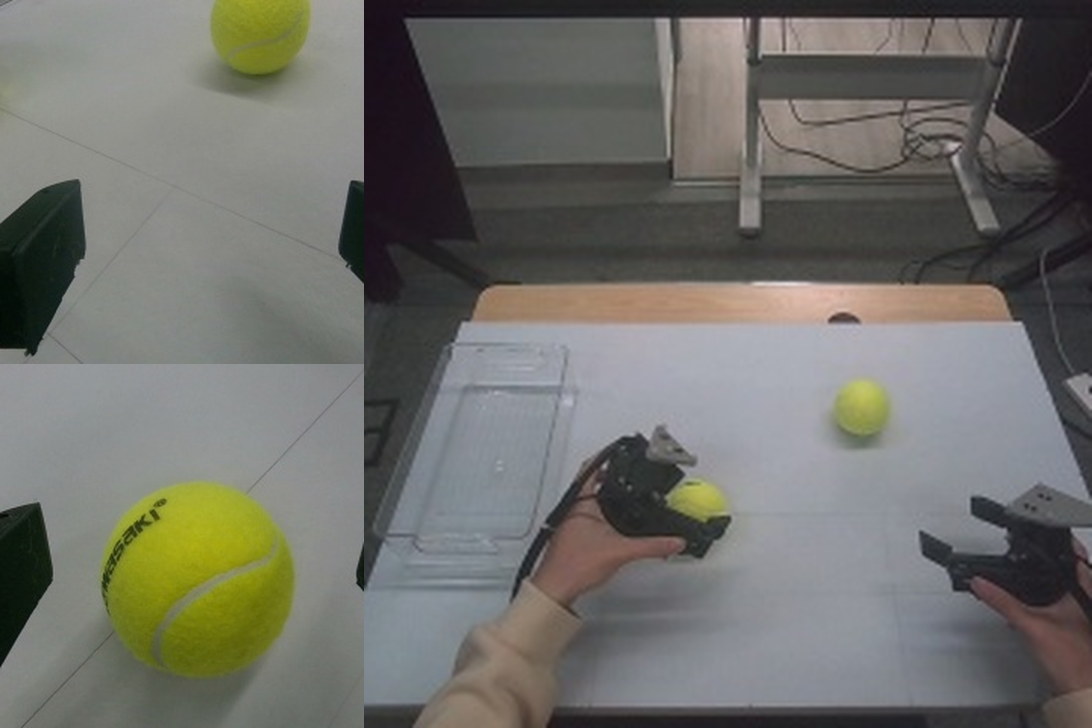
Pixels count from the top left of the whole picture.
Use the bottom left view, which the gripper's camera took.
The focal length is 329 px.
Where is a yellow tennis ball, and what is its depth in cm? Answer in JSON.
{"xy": [200, 578], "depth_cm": 8.6}
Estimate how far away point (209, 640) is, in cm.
8.9
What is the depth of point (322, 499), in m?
0.166
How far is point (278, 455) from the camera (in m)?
0.173
